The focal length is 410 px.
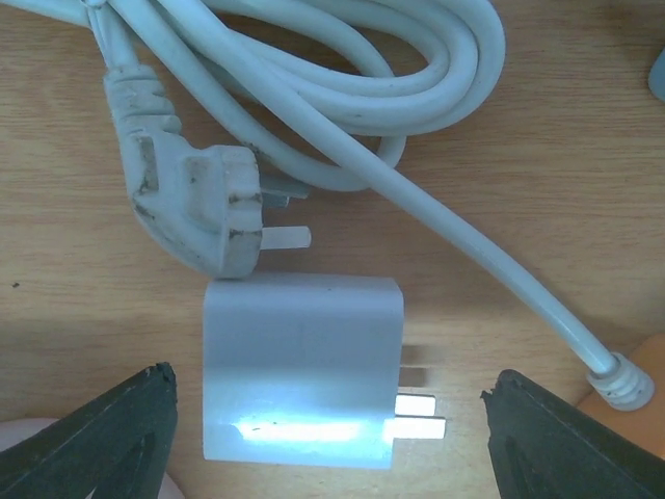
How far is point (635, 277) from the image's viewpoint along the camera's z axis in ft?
0.417

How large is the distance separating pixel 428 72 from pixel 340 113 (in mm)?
25

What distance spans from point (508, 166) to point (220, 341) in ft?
0.316

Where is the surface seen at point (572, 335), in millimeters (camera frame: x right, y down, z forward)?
(70, 26, 117)

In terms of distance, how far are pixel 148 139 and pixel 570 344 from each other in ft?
0.419

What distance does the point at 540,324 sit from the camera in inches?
5.10

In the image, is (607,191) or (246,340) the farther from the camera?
(607,191)

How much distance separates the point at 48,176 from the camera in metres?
0.125

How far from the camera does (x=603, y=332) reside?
13.0 centimetres

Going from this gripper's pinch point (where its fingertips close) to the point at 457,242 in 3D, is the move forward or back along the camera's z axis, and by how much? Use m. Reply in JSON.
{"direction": "forward", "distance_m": 0.017}

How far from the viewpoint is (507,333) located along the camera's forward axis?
0.427 ft

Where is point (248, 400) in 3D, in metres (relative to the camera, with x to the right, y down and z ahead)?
(-0.021, 0.039, 0.104)

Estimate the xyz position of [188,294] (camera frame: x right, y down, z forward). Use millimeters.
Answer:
(-45, 15, 129)

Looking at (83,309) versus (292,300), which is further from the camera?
(83,309)

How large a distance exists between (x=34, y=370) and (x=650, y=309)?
7.92 inches

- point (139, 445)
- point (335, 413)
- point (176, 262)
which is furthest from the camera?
point (176, 262)

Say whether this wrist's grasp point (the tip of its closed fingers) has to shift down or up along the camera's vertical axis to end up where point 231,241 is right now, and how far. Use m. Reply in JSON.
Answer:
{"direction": "up", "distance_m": 0.035}

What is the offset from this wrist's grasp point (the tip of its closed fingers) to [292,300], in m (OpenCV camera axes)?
(-0.010, -0.020, 0.006)

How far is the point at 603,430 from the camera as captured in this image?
0.208 feet

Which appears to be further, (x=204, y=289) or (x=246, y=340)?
(x=204, y=289)

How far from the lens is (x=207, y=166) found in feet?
0.322

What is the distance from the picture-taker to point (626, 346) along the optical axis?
5.13 inches

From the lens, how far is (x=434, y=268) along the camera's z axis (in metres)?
0.127

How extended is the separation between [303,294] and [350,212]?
3.5cm

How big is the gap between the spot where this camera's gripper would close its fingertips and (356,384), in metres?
0.010

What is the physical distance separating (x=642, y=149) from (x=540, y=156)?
0.031 m

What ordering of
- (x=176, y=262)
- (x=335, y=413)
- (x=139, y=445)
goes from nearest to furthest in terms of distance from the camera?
(x=139, y=445), (x=335, y=413), (x=176, y=262)
